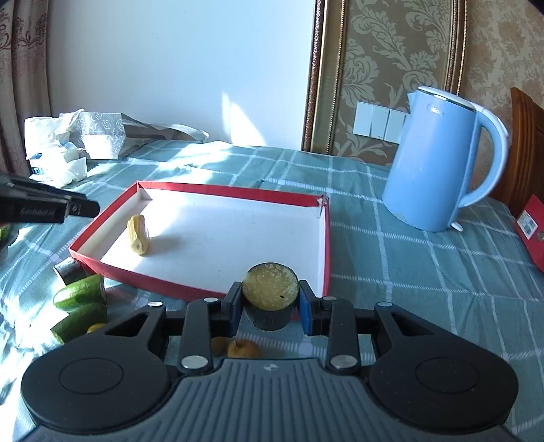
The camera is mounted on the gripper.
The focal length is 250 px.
Taking 3 cm as the threshold, is the surface at (188, 324) beyond it from the camera?
=> Yes.
I want to know how far the surface at (476, 211) is from the camera. Tell me briefly.
=> Looks like 45 cm.
Guess how far the surface at (453, 116) is from the lens. Tell me briefly.
=> Maybe 28 cm.
Now determine: the surface at (281, 22) or the surface at (301, 332), which is farther from the camera? Tell me briefly.
=> I'd go with the surface at (281, 22).
Which is nearest the camera out of the surface at (365, 127) and the surface at (358, 320)? Tell me briefly.
=> Closer: the surface at (358, 320)
Distance, the surface at (281, 22) to the surface at (365, 127)? Tell me briefly.
=> Roughly 37 cm in a straight line.
What's the as-the-crow-flies distance from the surface at (453, 116) to the surface at (188, 324)? Tell me briefly.
=> Best guess: 41 cm.
